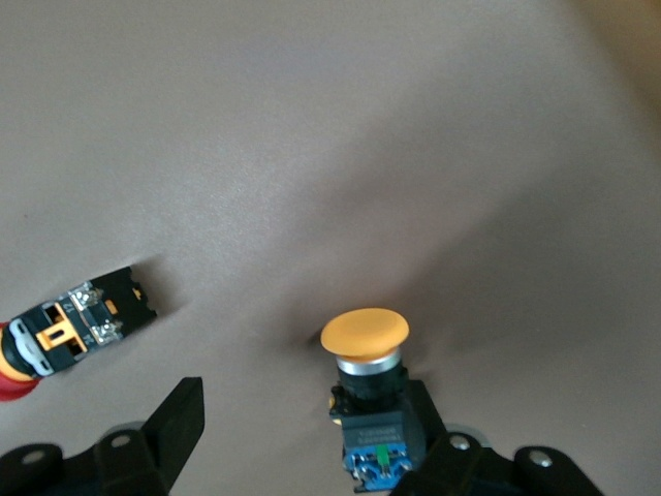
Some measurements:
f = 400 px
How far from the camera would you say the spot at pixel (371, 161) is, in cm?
About 18.7 cm
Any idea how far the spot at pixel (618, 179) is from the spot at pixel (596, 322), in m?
About 0.069 m
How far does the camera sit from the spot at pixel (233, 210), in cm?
About 19.4 cm
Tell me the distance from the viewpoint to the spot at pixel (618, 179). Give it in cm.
About 18.2 cm
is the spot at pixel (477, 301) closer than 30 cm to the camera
Yes
